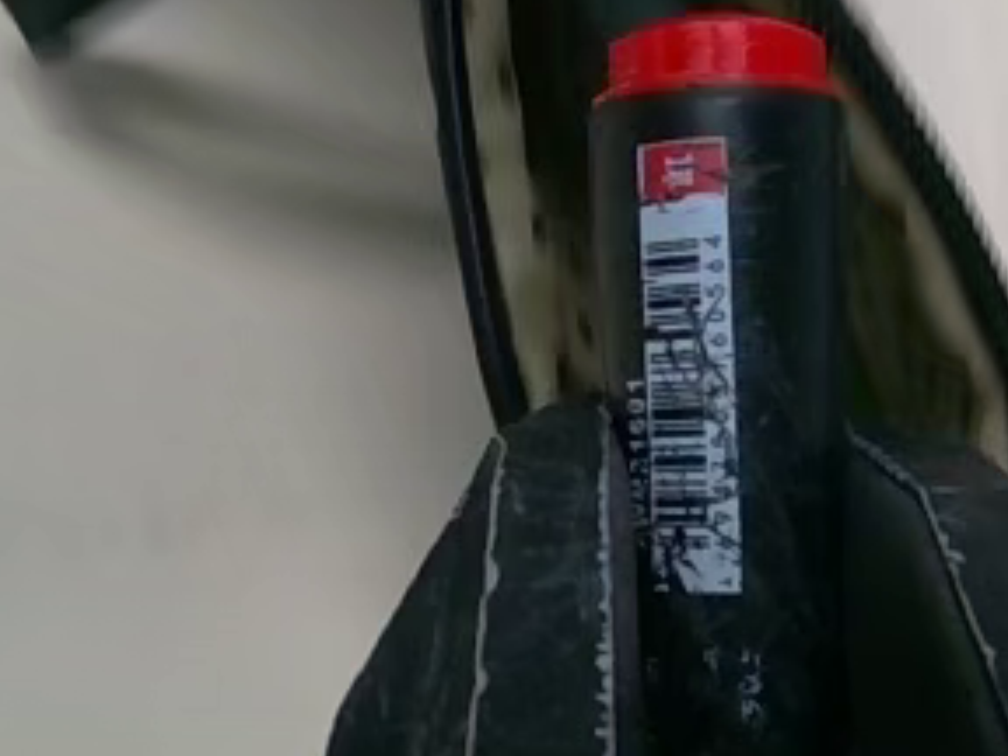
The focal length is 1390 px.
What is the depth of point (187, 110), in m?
0.184
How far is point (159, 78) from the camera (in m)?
0.183
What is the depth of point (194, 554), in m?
0.170
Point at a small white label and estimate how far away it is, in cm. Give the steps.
Position in the image: (687, 400)
Opposite edges: (682, 142), (695, 593)
Size in the image = sqrt((695 - 682)**2 + (593 - 142)**2) = 451 px
True size ~ 3.0 cm
Distance from the camera = focal length * true size / size in the image = 1390 * 3.0 / 451 = 9.2 cm
